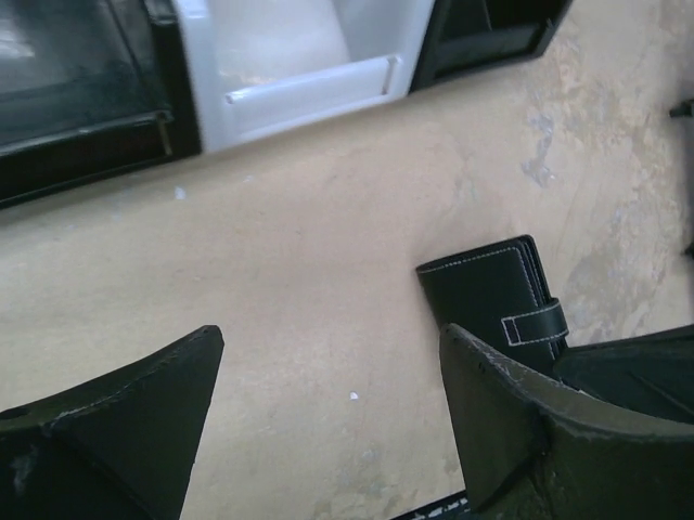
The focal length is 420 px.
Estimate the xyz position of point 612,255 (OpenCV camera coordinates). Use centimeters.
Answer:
(24.2, -0.8, 38.9)

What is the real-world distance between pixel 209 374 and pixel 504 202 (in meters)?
0.27

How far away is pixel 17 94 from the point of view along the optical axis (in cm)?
18.8

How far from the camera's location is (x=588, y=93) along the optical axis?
0.36 m

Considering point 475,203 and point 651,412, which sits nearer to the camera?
point 651,412

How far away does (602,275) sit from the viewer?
385 millimetres

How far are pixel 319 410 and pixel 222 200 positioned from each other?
141 mm

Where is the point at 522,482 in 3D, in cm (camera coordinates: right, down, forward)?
(3.2, 4.2, 8.0)

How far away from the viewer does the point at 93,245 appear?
0.21m

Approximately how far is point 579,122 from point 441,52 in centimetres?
19.3

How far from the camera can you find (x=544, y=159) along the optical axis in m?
0.34

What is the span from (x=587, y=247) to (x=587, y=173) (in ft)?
0.21

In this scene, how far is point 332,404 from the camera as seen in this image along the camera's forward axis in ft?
0.89

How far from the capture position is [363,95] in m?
0.23

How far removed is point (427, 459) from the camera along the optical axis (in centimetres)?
30.9

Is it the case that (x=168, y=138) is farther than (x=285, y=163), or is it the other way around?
(x=285, y=163)

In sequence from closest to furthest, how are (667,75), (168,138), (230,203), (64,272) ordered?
(168,138) < (64,272) < (230,203) < (667,75)

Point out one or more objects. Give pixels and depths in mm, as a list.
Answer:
- card holder (495, 298): 256 mm
- black-and-white three-compartment tray (294, 65): 243 mm
